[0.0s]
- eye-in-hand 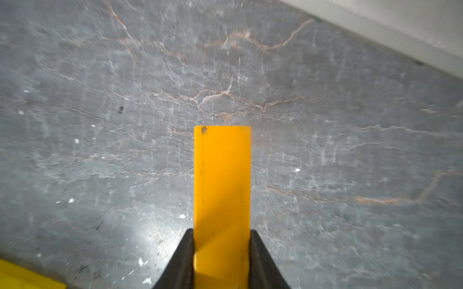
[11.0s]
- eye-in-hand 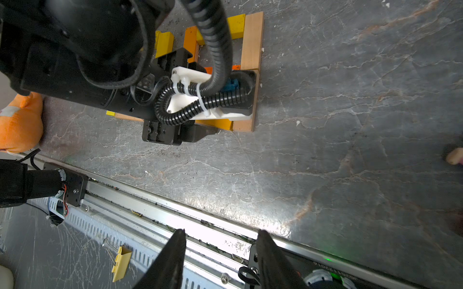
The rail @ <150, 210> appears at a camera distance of 12.3 inches.
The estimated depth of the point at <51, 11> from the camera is 3.1 inches.
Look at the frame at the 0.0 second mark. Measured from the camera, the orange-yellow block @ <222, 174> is 3.0 inches away.
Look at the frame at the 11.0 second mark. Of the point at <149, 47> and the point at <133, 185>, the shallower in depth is the point at <149, 47>.
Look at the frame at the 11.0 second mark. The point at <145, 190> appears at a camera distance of 12.8 inches.
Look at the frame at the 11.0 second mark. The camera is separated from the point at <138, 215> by 12.8 inches.
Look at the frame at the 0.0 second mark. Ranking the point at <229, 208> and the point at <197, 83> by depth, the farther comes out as the point at <197, 83>.
